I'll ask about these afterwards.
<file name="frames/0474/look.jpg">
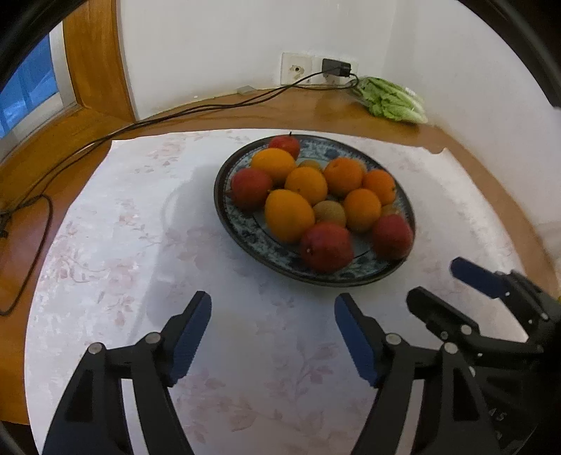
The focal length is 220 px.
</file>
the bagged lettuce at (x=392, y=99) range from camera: 34.8 centimetres
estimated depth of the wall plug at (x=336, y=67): 36.9 centimetres
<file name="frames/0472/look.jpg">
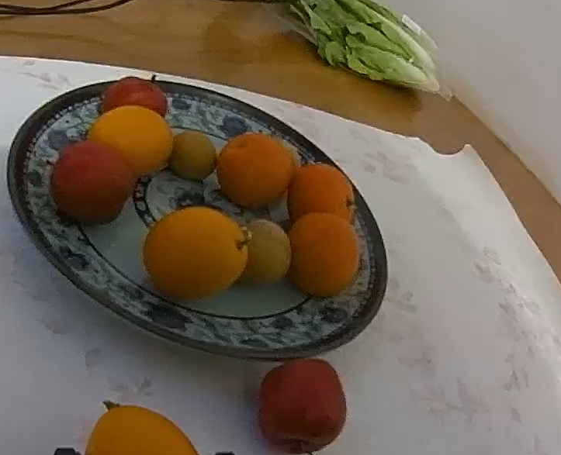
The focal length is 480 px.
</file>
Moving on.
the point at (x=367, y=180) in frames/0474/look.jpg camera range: 16.2 centimetres
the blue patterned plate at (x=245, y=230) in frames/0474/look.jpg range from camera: 15.0 centimetres
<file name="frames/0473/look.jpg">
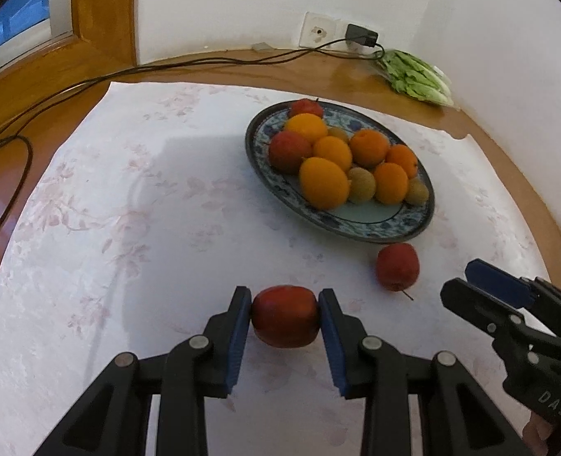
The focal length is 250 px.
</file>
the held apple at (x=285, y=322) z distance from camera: 10.3 centimetres
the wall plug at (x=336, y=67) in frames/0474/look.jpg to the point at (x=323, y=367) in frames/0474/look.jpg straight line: 56.5 centimetres
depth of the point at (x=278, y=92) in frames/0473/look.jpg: 29.6 centimetres
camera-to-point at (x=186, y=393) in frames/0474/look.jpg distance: 9.5 centimetres
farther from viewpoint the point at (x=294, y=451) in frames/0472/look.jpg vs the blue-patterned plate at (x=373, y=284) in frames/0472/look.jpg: The blue-patterned plate at (x=373, y=284) in frames/0472/look.jpg
